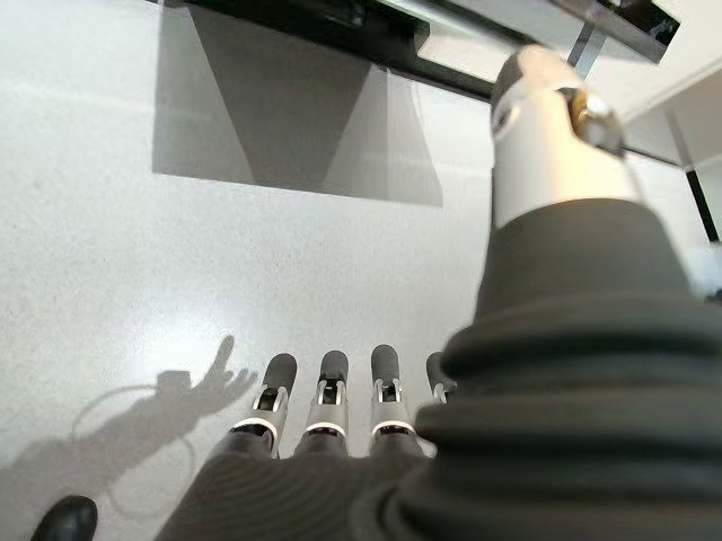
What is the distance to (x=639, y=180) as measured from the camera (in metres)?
1.299

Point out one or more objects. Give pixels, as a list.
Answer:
- floor (170, 259)
